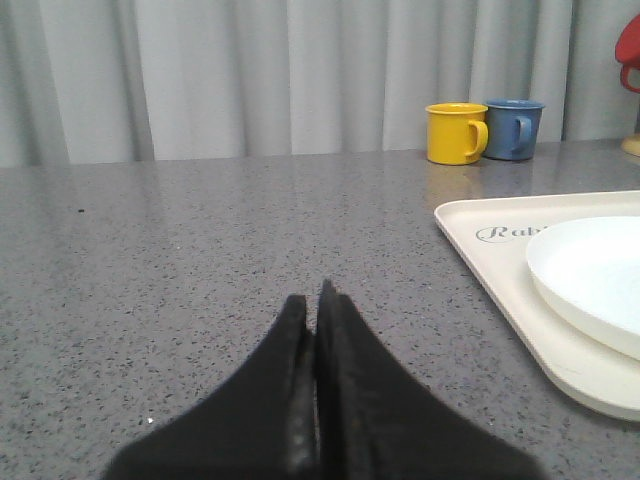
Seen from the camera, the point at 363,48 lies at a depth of 69.2 cm.
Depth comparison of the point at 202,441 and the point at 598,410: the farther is the point at 598,410.
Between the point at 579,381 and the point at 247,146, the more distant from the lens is the point at 247,146.
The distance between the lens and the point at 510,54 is 70.0 cm.
